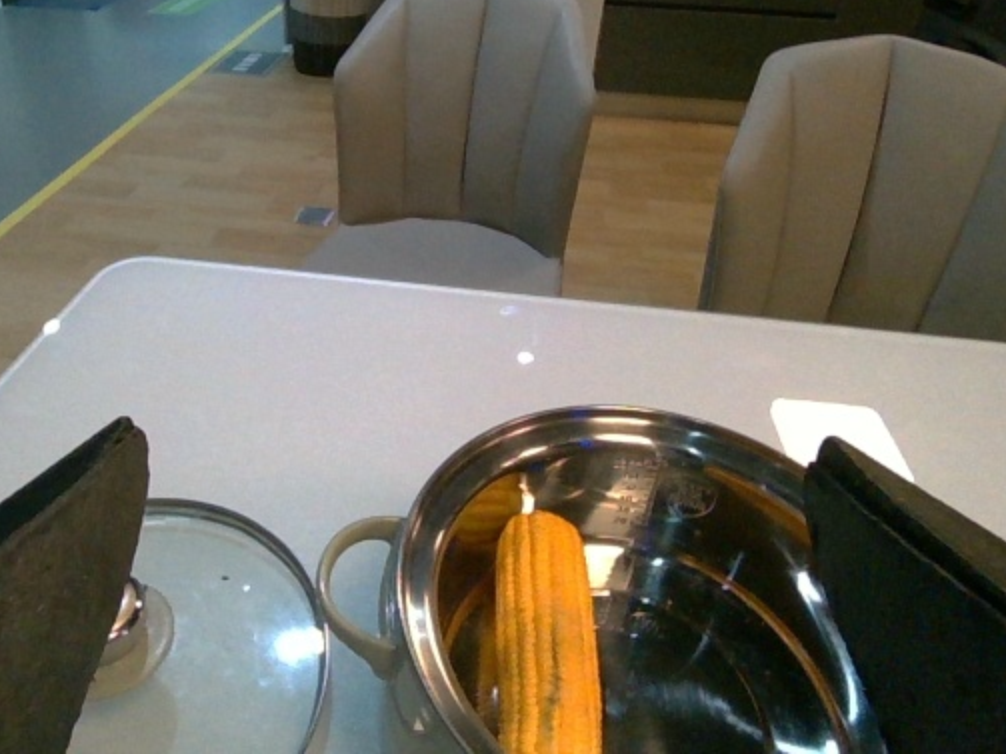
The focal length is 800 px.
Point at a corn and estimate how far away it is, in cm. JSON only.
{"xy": [547, 639], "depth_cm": 34.7}
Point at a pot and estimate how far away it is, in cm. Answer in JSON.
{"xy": [725, 655], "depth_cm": 41.5}
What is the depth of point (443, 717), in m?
0.304
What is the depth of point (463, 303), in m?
0.805
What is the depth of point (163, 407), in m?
0.659
